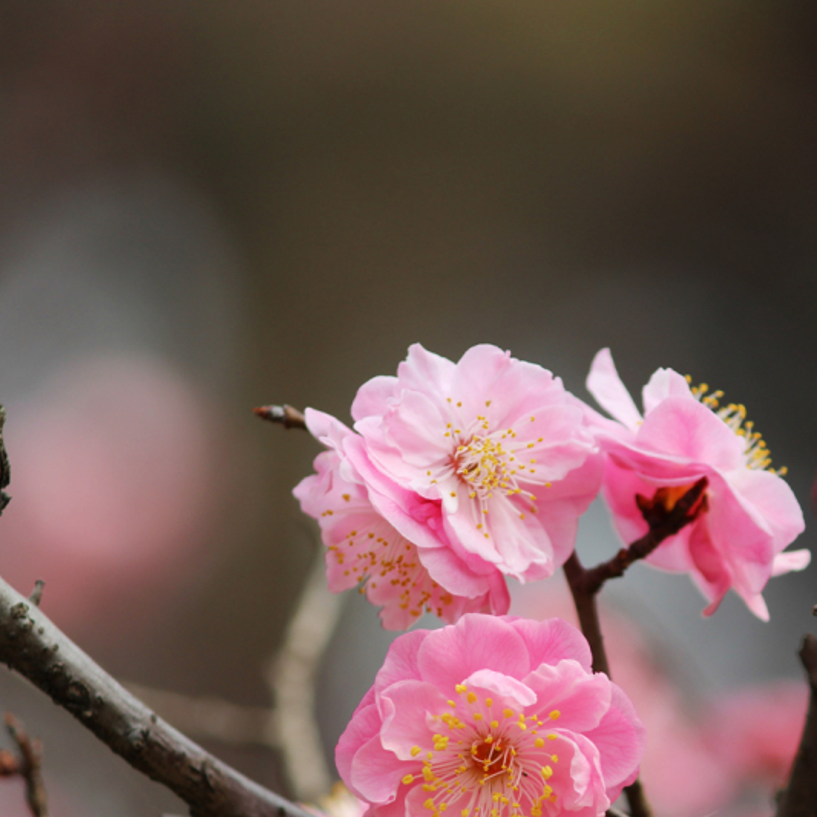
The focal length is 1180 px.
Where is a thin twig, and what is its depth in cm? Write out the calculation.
Location: (612, 569)
Edge pixels: (632, 814), (641, 503)
Apparent size = sqrt((641 - 632)^2 + (814 - 503)^2) = 311 px
True size ≈ 2.9 cm
Distance from the camera = focal length * true size / apparent size = 1180 * 2.9 / 311 = 11.0 cm
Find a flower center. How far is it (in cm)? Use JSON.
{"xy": [486, 765], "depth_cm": 10.0}
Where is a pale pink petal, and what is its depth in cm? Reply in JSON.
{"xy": [471, 650], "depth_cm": 9.6}
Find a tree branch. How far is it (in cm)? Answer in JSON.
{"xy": [114, 705], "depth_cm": 10.1}
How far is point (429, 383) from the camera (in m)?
0.105
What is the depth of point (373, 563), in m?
0.109
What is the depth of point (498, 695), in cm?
9.5
